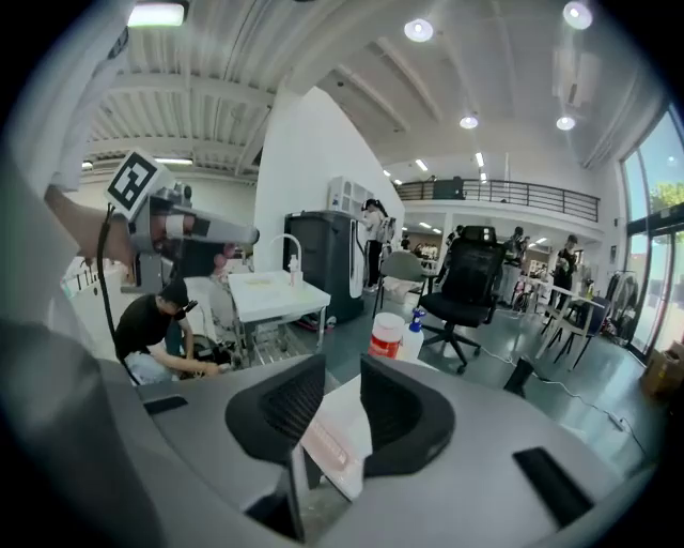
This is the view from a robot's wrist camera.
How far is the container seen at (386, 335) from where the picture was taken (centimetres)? 27.1 cm.
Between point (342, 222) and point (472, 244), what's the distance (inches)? 46.1 in.
